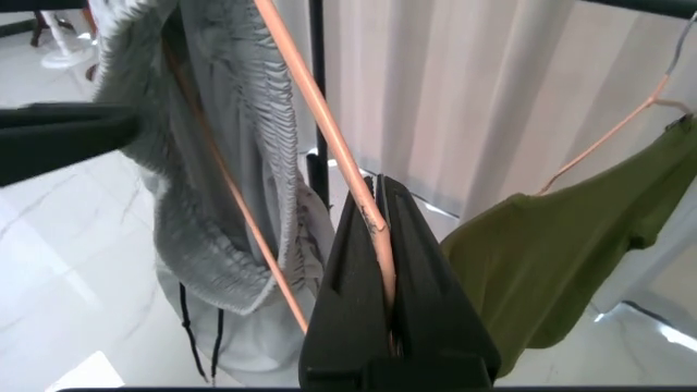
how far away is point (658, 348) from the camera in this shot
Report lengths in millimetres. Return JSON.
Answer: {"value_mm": 1152}
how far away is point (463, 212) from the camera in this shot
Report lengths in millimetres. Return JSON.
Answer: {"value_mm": 1510}
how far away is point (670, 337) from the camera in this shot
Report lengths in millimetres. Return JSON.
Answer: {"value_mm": 1175}
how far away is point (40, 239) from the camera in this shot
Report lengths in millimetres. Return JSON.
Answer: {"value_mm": 1514}
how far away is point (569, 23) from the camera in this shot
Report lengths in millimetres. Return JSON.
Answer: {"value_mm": 929}
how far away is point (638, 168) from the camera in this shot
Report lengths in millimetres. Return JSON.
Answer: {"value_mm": 397}
